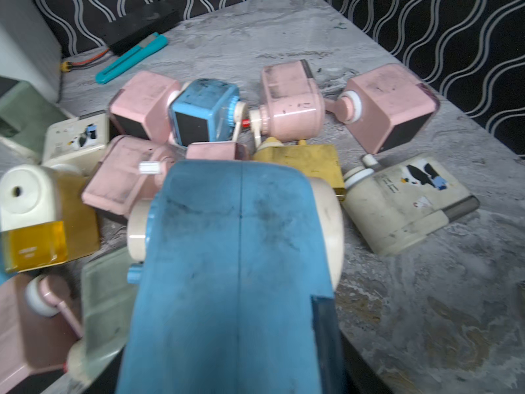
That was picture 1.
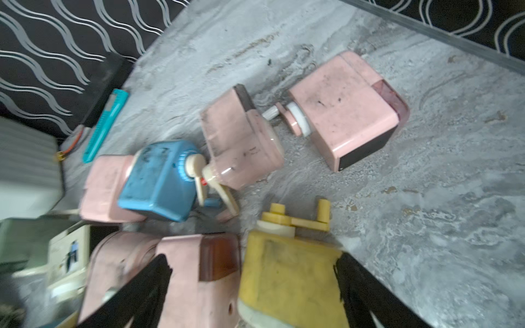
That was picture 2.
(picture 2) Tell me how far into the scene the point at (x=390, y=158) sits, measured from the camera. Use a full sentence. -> Measured from the camera, the point at (x=390, y=158) is 17.2 cm away.
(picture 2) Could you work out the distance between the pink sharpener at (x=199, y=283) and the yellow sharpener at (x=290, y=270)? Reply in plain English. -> Straight-line distance, the pink sharpener at (x=199, y=283) to the yellow sharpener at (x=290, y=270): 7.4 cm.
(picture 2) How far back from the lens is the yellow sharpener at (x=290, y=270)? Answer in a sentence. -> The camera's distance to the yellow sharpener at (x=290, y=270) comes out to 13.2 cm.
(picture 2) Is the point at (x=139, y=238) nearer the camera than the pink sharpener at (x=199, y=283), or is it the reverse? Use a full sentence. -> When the point at (x=139, y=238) and the pink sharpener at (x=199, y=283) are compared by distance to the camera, the closer is the pink sharpener at (x=199, y=283).
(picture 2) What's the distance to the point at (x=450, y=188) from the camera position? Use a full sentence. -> The distance between the lens and the point at (x=450, y=188) is 15.1 cm.
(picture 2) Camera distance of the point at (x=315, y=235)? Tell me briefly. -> The depth at the point at (x=315, y=235) is 17.4 cm.
